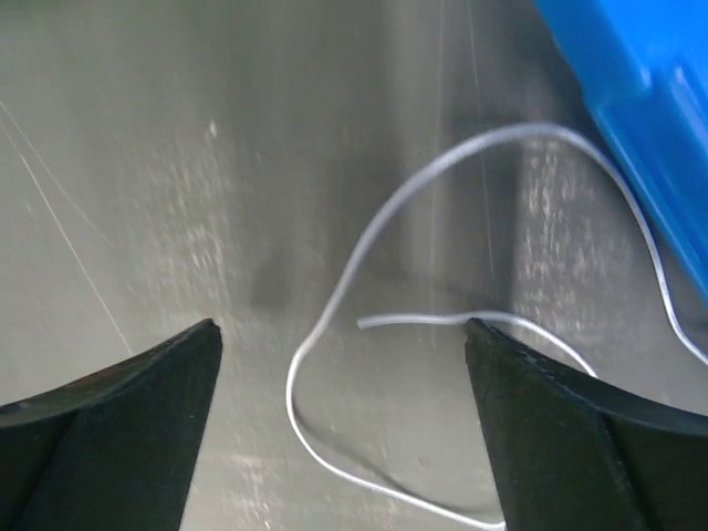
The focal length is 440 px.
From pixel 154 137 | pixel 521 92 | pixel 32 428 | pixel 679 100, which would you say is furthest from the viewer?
pixel 154 137

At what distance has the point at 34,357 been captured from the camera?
18.7 cm

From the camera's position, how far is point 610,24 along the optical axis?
0.271ft

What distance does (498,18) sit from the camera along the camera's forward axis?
12.0cm

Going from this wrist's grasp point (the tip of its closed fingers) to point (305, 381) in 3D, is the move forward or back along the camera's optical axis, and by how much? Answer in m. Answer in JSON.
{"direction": "forward", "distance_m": 0.021}

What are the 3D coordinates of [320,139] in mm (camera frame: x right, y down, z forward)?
(-11, -41, 138)

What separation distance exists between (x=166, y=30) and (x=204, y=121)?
0.094 ft

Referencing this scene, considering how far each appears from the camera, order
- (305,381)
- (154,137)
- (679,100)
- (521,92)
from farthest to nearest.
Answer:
(305,381) > (154,137) > (521,92) > (679,100)

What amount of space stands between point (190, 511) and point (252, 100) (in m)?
0.19

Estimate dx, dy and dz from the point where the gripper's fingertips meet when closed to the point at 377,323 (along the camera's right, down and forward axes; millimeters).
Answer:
(12, 0, 8)

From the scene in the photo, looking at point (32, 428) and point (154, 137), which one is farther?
point (154, 137)

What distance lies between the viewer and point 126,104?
14.3 cm

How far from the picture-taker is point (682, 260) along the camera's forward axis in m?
0.12

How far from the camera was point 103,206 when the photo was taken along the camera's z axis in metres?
0.16

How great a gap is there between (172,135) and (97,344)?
0.10 metres

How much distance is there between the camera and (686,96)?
8.0cm

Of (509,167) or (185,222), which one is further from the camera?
(185,222)

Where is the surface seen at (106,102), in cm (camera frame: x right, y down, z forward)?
(-8.3, -5.6, 14.4)

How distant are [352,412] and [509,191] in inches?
3.99

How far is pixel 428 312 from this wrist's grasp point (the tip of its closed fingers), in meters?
0.03

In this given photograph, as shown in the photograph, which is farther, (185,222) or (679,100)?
(185,222)

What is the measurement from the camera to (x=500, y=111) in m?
0.13

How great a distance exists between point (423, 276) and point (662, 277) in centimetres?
7.5

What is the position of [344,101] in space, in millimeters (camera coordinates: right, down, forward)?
(-3, -52, 133)

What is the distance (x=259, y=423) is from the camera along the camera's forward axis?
0.592ft

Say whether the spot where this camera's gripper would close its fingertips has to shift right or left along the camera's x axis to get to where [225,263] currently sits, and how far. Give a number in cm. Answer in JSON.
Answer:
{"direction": "left", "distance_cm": 4.3}

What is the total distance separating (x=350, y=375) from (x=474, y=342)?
51 millimetres
